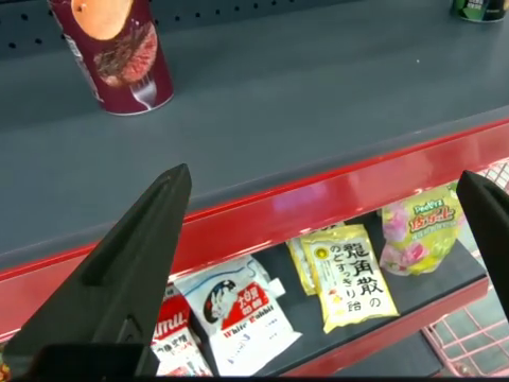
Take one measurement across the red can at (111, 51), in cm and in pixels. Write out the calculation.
Real size ≈ 6.7 cm
Edge pixels: (77, 62), (158, 37)
Size in the image = sqrt((158 - 77)^2 + (62 - 37)^2) = 85 px
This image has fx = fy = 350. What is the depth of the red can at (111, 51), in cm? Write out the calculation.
Distance = focal length * real size / size in the image = 350 * 6.7 / 85 = 27.6 cm
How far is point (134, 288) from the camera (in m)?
0.08
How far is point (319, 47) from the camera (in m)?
0.38
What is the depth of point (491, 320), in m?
1.14
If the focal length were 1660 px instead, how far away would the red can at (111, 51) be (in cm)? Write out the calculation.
Distance = focal length * real size / size in the image = 1660 * 6.7 / 85 = 130.8 cm
